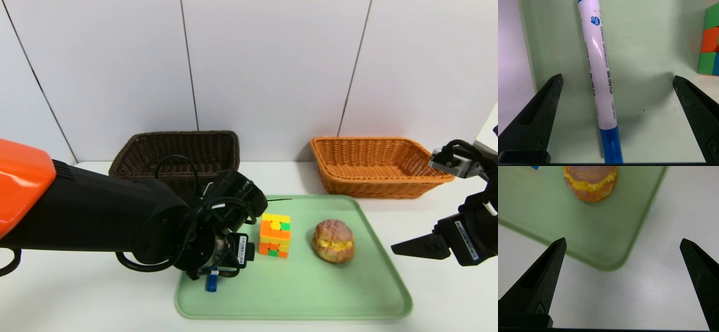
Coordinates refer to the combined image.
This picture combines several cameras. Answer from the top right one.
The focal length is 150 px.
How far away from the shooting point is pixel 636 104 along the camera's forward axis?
5.30 inches

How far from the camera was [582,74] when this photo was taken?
0.130m

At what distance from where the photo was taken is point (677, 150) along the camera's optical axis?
0.463 ft

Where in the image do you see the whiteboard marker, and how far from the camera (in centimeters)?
[597,58], 11.2 centimeters

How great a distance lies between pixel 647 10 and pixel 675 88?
70mm

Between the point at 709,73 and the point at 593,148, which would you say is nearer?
the point at 709,73

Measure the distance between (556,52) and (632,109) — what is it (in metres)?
0.083

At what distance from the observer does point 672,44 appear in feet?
0.421

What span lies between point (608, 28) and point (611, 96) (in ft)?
0.187

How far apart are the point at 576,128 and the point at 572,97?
0.094ft

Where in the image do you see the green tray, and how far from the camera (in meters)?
(643, 138), 0.139 meters

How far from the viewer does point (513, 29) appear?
12.4 cm

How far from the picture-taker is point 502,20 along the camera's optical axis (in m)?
0.123

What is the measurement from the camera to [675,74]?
0.132 m

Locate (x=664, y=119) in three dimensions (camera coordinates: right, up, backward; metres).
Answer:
(0.052, -0.034, -0.137)

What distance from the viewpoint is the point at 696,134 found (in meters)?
0.094

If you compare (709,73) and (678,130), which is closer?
(709,73)

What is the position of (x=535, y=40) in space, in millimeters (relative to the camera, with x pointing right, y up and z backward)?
(-62, 37, -125)
